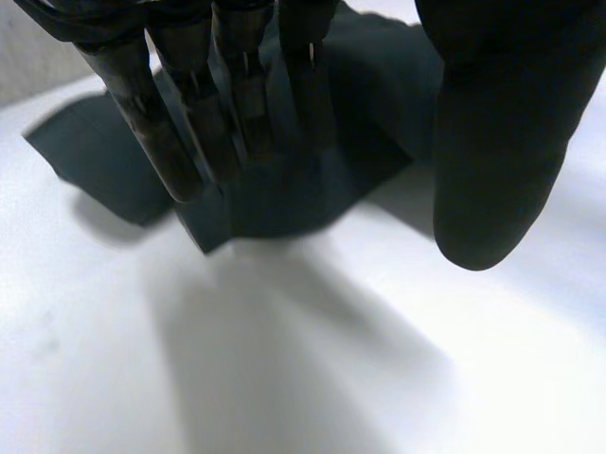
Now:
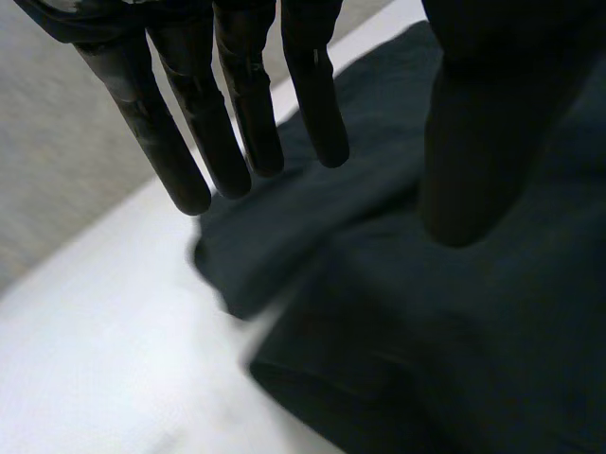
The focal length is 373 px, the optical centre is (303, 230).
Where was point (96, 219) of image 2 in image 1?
out of view
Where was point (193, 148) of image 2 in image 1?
hidden
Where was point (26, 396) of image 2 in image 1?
out of view
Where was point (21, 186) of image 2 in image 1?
out of view
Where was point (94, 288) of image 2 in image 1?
out of view
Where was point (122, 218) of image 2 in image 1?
[10, 120]
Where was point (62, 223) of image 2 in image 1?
out of view
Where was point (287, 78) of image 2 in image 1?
hidden
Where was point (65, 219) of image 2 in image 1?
out of view
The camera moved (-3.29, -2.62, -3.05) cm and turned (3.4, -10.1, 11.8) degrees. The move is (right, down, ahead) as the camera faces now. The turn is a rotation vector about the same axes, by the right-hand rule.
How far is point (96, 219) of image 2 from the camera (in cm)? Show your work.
Same point in image 1: out of view, so can't triangulate
Depth by eye ≈ 69.9 cm
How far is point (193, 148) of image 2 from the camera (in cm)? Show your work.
Same point in image 1: hidden, so can't triangulate
Depth by eye ≈ 73.8 cm
